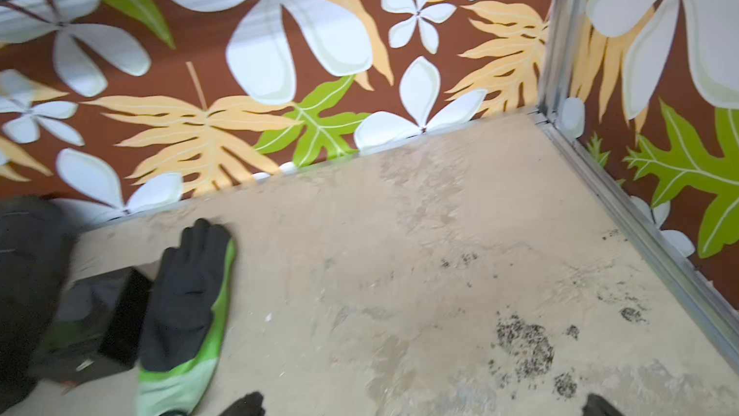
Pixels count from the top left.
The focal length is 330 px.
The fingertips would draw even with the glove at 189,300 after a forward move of 9.1in.
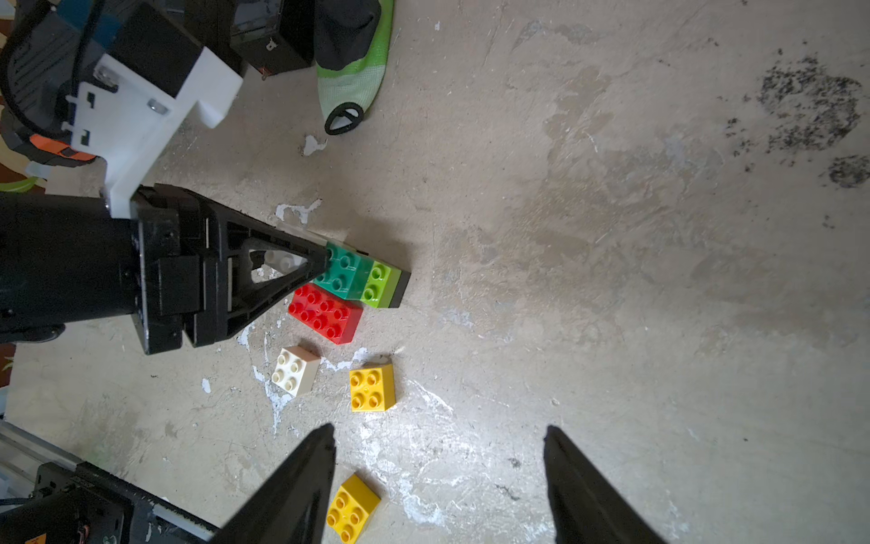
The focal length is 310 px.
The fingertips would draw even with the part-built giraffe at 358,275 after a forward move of 5.9in.
